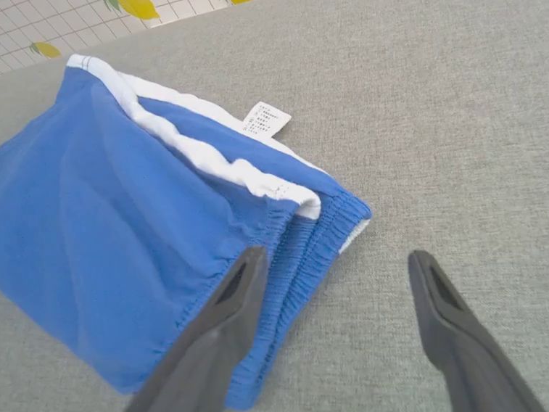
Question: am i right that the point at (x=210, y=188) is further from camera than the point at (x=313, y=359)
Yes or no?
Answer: yes

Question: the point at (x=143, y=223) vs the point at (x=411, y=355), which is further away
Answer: point at (x=143, y=223)

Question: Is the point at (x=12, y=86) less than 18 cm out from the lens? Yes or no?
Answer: no

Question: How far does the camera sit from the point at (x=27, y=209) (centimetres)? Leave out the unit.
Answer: 24.1

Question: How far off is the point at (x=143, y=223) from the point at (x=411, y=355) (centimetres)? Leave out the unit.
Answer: 14.5

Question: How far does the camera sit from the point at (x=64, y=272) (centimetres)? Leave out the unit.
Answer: 21.0

